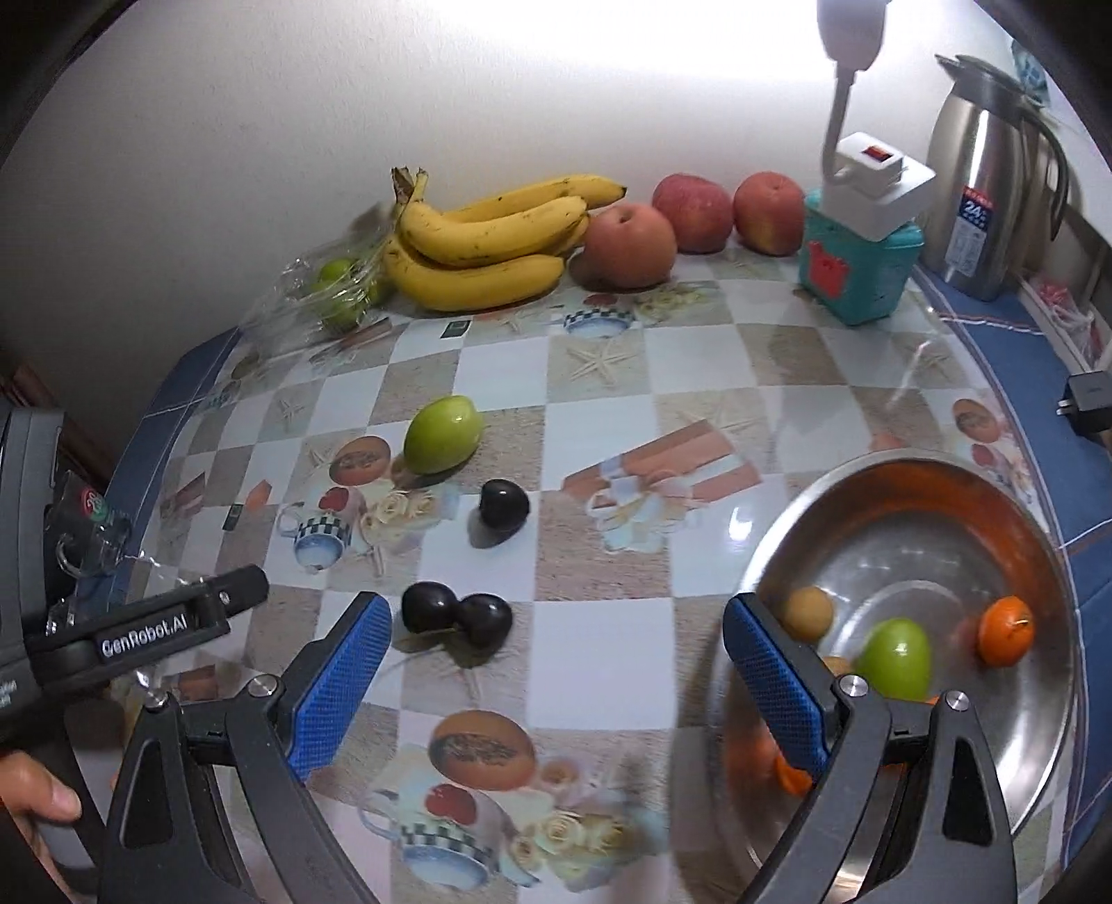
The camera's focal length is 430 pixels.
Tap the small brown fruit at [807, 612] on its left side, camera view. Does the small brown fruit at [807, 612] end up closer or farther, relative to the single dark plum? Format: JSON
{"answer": "farther"}
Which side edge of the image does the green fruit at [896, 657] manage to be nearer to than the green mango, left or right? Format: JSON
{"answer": "right"}
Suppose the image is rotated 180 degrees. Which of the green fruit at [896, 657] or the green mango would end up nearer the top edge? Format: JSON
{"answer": "the green fruit"}
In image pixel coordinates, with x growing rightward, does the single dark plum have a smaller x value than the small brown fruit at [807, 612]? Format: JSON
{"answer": "yes"}
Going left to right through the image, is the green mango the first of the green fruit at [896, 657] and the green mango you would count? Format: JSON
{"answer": "yes"}
